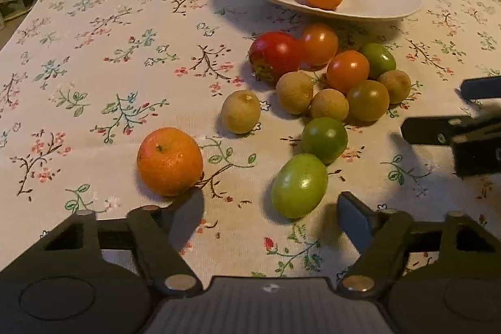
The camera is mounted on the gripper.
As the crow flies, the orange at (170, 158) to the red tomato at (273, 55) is 10.1 centimetres.
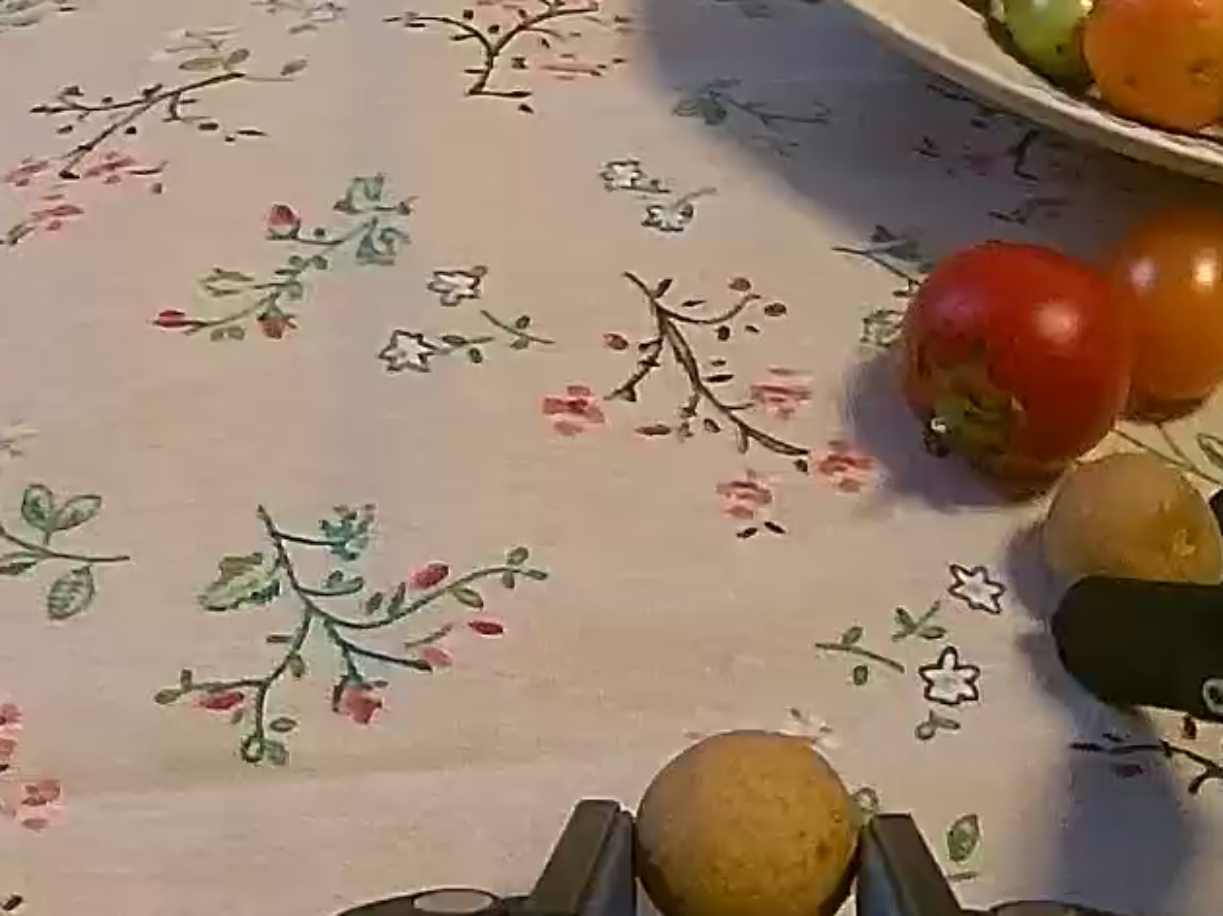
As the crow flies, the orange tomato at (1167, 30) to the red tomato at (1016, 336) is 9.5 centimetres.
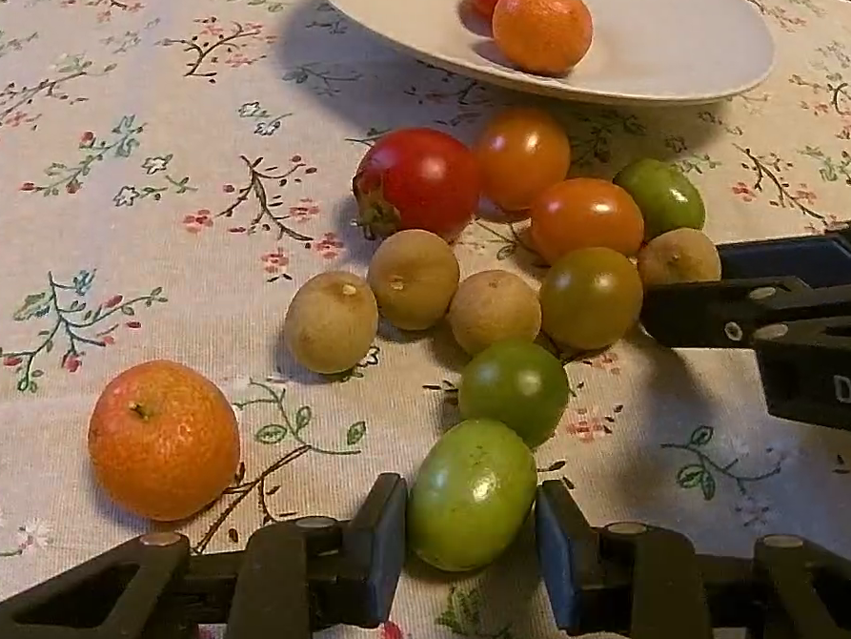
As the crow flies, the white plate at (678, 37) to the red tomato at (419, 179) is 18.3 centimetres.
